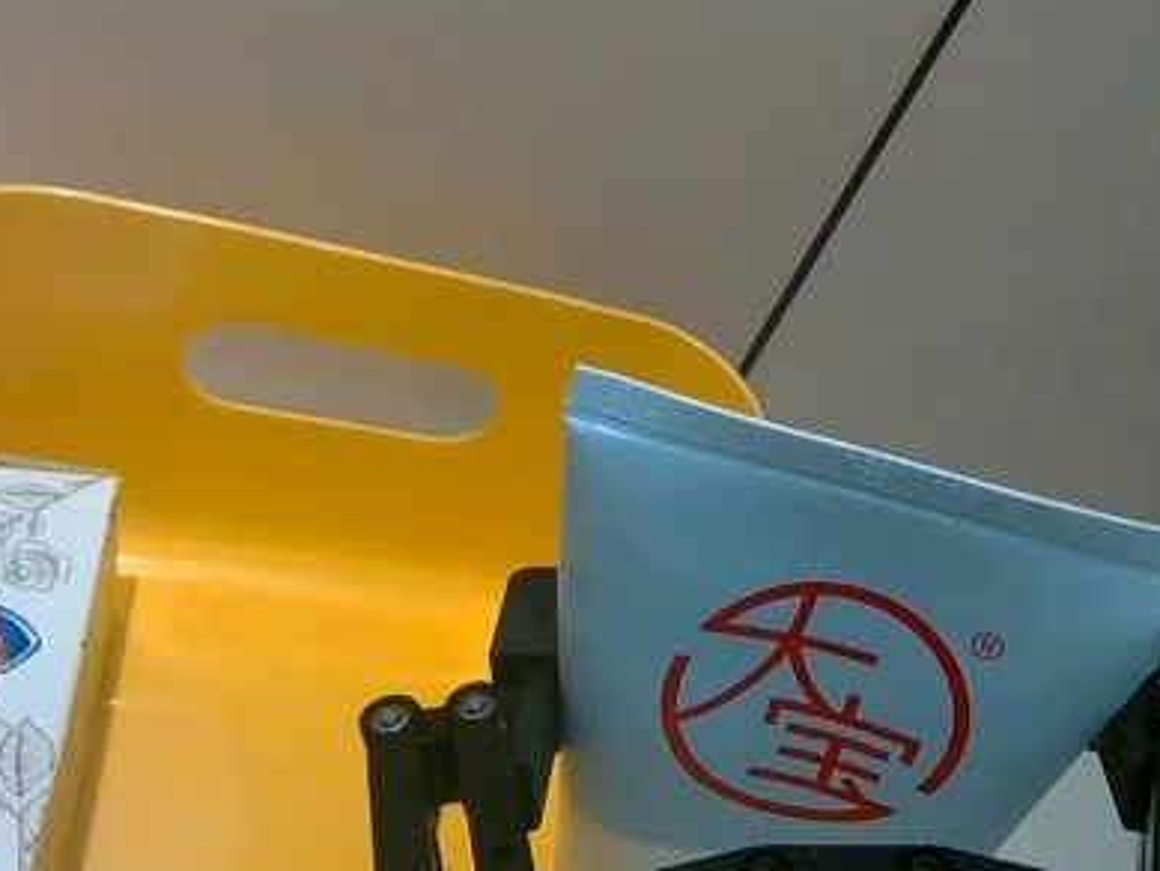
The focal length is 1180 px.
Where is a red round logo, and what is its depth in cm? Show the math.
Location: (839, 657)
Opposite edges: (660, 702), (967, 702)
Apparent size = 967 - 660 = 307 px
True size ~ 3.8 cm
Distance from the camera = focal length * true size / apparent size = 1180 * 3.8 / 307 = 14.6 cm
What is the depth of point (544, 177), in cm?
33.4
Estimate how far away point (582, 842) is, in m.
0.159
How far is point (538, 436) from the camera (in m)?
0.335
